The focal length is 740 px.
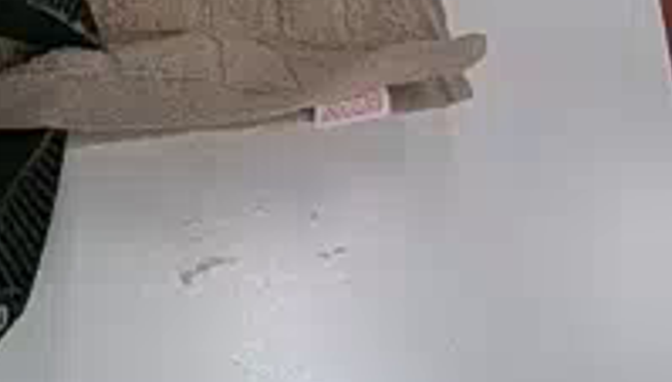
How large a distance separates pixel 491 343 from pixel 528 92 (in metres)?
0.115

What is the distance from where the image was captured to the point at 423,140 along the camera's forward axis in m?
0.293

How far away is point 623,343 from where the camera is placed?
14.50 inches

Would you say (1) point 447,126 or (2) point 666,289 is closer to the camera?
(1) point 447,126

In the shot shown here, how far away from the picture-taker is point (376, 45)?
0.859ft

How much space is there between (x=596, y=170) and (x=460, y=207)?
10.4cm

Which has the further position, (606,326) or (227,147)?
(606,326)

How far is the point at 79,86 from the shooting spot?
19.0 cm

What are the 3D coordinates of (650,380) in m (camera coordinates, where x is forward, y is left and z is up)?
(0.379, -0.155, -0.093)

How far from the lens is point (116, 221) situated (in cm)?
21.0

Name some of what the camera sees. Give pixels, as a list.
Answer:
- small label (349,106)

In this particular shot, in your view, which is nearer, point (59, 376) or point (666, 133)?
point (59, 376)

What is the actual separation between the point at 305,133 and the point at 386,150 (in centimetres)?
3.8

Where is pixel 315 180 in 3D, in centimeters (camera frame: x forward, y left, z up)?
(25.6, 0.7, 0.4)

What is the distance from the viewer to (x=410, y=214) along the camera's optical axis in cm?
28.3

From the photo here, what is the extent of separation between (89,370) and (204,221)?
0.053m

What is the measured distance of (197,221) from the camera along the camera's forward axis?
22.6 centimetres

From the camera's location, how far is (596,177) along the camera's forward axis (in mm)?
369
